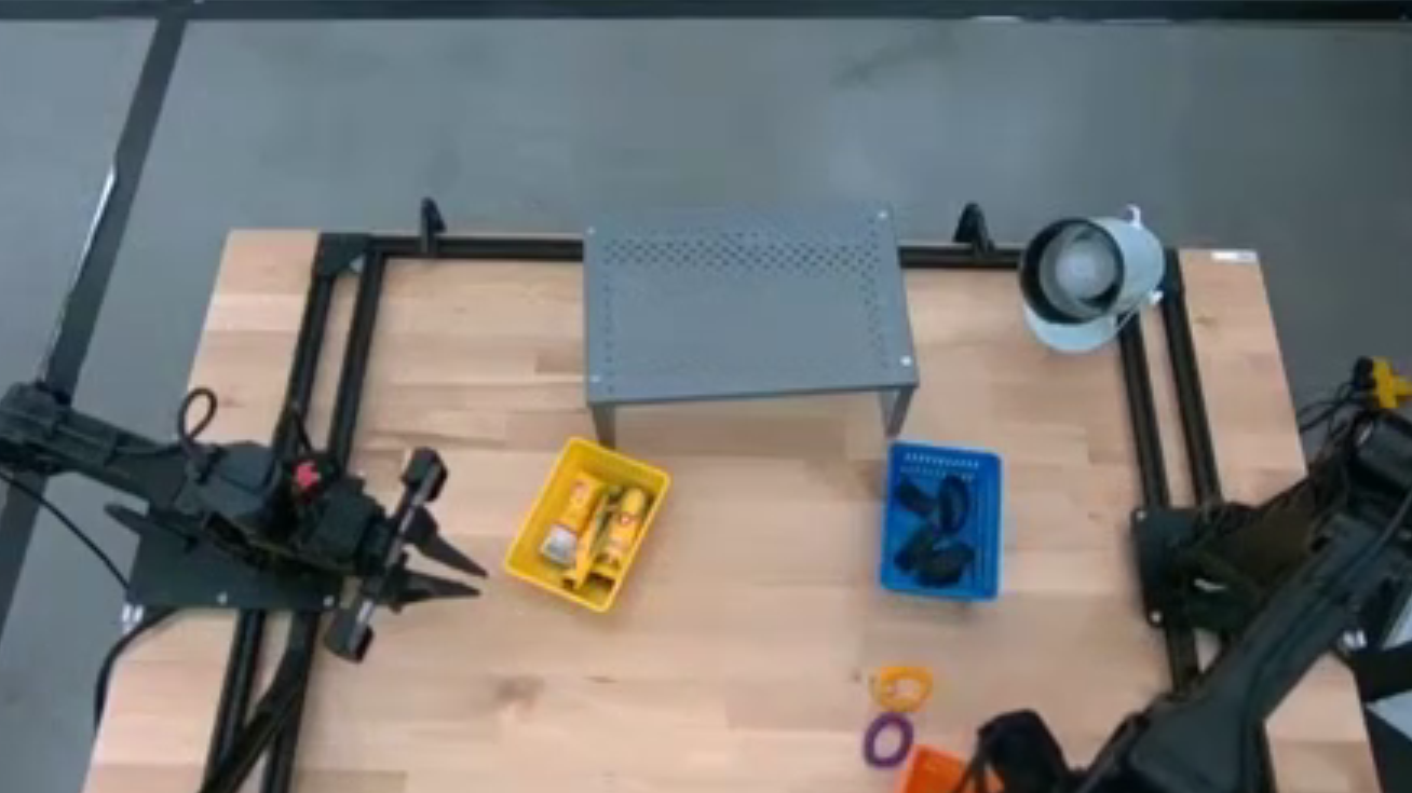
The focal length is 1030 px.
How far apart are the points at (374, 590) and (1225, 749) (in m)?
0.632
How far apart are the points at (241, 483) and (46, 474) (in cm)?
32.9
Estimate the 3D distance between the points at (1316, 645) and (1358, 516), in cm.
8.4
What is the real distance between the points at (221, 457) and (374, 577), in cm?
14.9
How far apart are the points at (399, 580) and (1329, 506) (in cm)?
68.0
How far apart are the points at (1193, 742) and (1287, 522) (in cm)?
24.3
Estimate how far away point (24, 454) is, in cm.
92.6
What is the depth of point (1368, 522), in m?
0.632
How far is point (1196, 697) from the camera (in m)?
0.657
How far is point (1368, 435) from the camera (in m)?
0.670
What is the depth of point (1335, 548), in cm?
63.2
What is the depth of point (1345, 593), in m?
0.631
